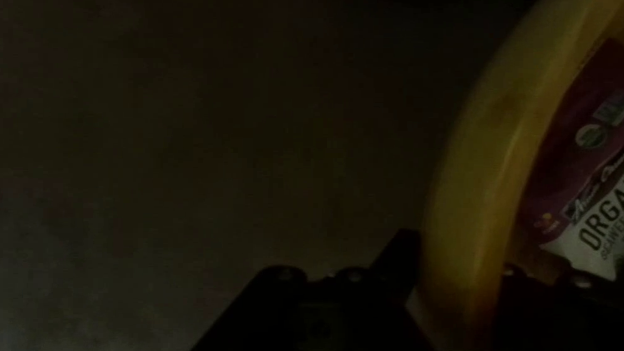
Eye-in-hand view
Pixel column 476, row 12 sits 34.4 cm from the camera.
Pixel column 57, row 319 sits 28.6 cm from the camera.
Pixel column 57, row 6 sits 28.9 cm from the camera.
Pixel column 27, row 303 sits 28.3 cm from the camera.
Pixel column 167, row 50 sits 29.9 cm from the camera.
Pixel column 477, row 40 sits 34.5 cm from the camera.
